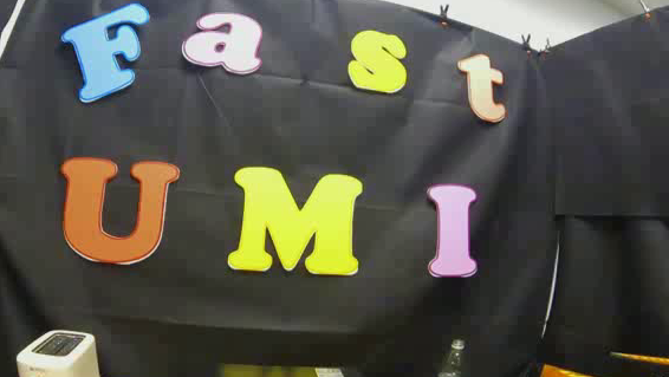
[request] Range to the spot at pixel (352, 254) in m?
[reply] 0.948 m
[request] How far back from the lens is the spot at pixel (77, 325) in m?
[reply] 0.703 m
[request] What's the length of the vector from the spot at pixel (59, 62) to the spot at pixel (352, 254) in m?
[reply] 1.027 m
[request] Is the spot at pixel (18, 114) nearer the camera than the spot at pixel (75, 359) is? Answer yes or no.
[reply] no
[request] The spot at pixel (164, 57) — depth in m?
[reply] 0.927 m
